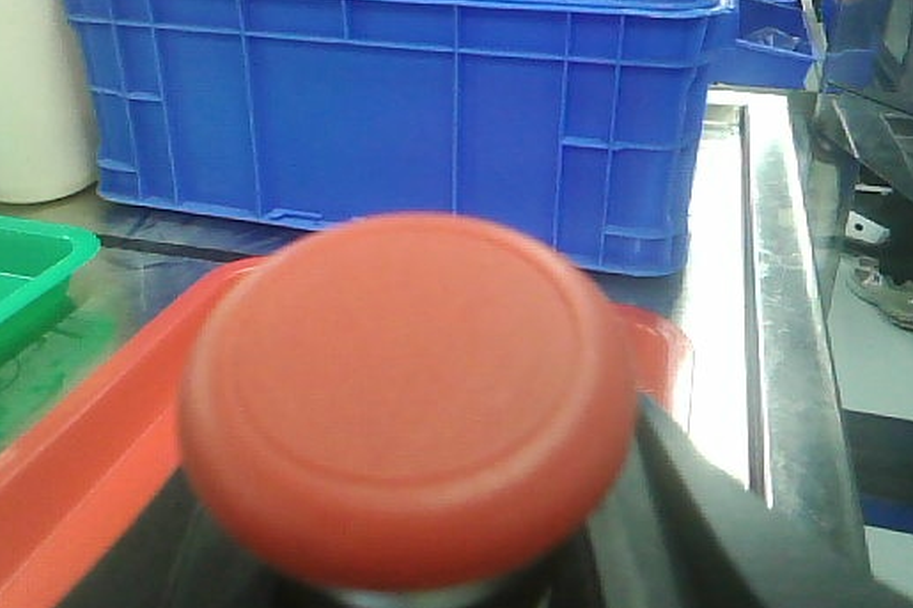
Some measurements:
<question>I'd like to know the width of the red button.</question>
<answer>3.9 cm</answer>
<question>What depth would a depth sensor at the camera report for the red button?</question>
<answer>7.2 cm</answer>
